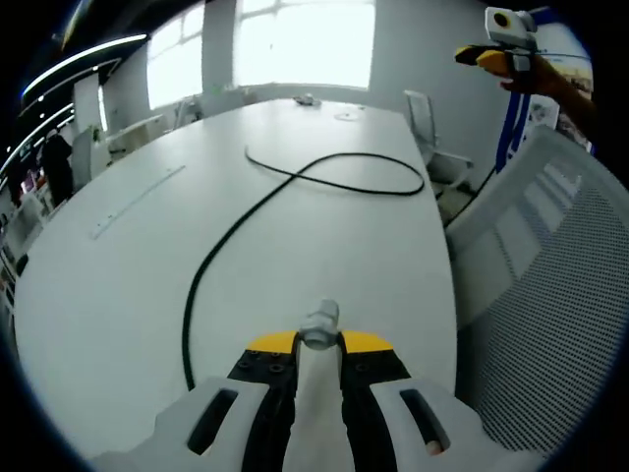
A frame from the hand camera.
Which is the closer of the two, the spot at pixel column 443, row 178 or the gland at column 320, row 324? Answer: The gland at column 320, row 324.
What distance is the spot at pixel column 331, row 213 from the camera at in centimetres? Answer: Roughly 29 cm.
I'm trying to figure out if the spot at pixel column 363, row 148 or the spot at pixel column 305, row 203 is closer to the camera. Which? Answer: The spot at pixel column 305, row 203.
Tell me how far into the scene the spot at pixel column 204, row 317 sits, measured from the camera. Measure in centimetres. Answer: Roughly 17 cm.
